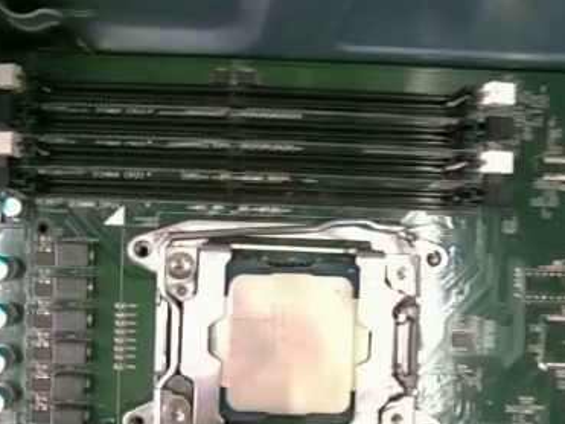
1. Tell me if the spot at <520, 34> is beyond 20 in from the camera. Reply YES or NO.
NO
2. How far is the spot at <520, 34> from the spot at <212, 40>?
3.6 in
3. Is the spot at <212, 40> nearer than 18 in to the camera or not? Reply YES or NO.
YES
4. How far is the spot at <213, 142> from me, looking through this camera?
7.7 in
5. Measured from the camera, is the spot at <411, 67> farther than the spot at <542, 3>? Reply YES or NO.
YES
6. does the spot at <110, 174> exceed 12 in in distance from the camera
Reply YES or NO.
NO
